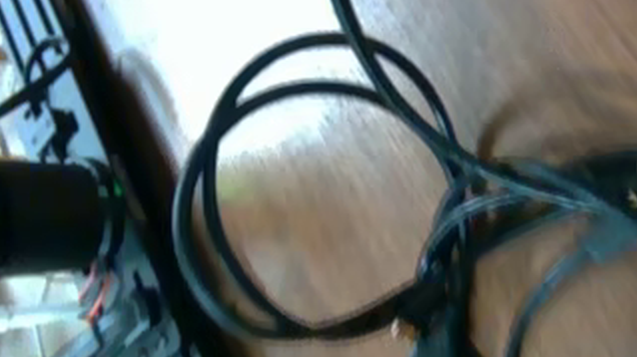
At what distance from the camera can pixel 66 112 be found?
1.380 ft

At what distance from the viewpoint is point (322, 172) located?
0.33 meters

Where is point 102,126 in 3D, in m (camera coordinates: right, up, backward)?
(-0.125, 0.030, -0.407)

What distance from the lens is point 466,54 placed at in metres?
0.28

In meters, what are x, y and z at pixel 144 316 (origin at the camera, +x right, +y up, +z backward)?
(-0.091, -0.074, -0.357)

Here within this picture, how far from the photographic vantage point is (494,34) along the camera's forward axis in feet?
0.89

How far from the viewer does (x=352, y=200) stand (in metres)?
0.32

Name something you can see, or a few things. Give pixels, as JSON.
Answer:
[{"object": "cables", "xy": [576, 268]}]

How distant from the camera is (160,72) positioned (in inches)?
16.20

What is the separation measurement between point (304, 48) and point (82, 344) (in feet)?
0.69

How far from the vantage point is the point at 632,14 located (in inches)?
9.24

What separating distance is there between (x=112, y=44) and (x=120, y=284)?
15.9 centimetres

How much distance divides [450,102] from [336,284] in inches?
4.15

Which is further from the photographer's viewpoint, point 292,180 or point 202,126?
point 202,126

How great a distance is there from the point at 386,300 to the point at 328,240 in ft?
0.17

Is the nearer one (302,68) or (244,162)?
(302,68)

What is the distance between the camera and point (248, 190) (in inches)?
14.23

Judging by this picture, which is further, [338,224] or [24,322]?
[24,322]
